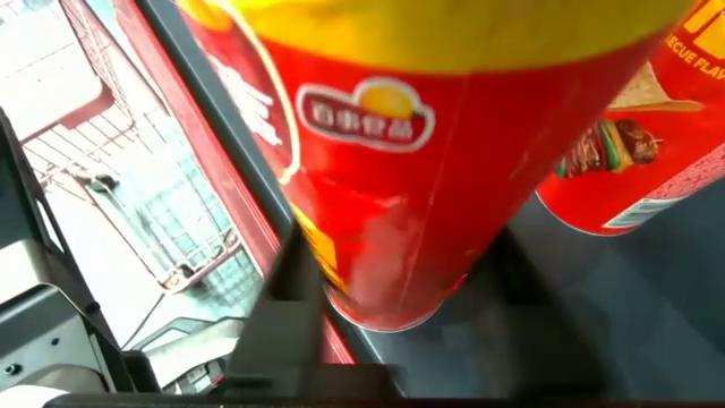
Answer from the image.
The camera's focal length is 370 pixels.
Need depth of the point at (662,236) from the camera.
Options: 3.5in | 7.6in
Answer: 7.6in
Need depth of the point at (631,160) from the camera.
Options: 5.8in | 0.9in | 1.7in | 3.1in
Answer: 5.8in
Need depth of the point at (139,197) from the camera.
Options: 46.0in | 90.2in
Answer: 46.0in
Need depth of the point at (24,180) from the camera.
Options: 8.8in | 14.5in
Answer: 14.5in
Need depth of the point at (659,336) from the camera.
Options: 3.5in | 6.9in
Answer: 6.9in
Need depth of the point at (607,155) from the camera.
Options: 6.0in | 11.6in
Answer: 6.0in
